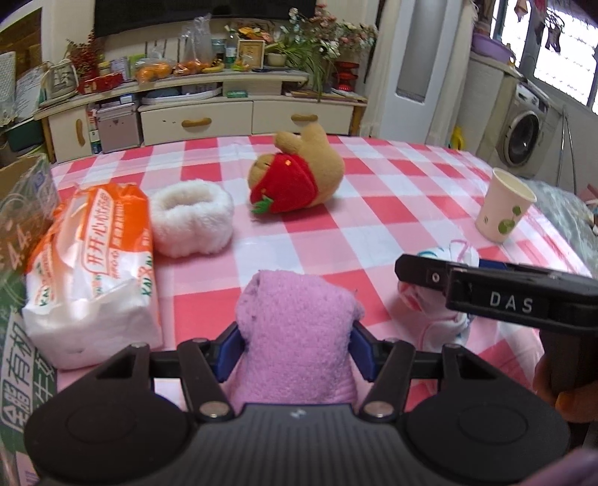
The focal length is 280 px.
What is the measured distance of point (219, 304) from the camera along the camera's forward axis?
19.0 cm

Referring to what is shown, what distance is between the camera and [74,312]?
11.5 cm

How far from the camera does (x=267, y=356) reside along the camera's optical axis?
0.367 ft

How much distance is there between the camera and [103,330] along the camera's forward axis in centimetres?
12.7

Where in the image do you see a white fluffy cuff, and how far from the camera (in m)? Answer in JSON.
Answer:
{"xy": [192, 222], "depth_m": 0.196}

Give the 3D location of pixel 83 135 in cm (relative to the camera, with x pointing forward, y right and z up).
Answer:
(96.7, -106.3, 62.6)

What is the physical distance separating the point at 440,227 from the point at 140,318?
1.043 feet

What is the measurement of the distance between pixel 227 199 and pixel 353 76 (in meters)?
1.600

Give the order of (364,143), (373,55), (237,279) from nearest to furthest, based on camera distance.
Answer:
(237,279) → (364,143) → (373,55)

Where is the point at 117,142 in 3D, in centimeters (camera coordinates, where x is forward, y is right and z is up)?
(104.8, -86.8, 57.6)

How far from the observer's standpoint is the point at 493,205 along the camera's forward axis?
0.938ft

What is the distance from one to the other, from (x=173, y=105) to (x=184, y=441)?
53.65 inches

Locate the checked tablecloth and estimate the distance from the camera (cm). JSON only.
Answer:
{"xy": [373, 209], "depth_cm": 30.3}

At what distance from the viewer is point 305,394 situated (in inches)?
4.28

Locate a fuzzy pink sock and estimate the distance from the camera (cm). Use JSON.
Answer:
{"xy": [297, 329], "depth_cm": 11.4}

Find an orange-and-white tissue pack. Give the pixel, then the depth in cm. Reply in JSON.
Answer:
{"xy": [89, 269], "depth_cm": 12.7}

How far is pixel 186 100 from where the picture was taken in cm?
105.8

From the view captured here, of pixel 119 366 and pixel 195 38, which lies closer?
pixel 119 366

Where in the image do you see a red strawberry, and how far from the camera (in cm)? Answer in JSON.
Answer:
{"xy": [299, 180], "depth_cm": 23.6}

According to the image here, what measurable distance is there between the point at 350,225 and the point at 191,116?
1182mm

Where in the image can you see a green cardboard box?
(19, 209)

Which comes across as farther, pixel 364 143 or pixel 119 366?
pixel 364 143

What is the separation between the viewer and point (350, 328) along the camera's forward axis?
12.1 centimetres
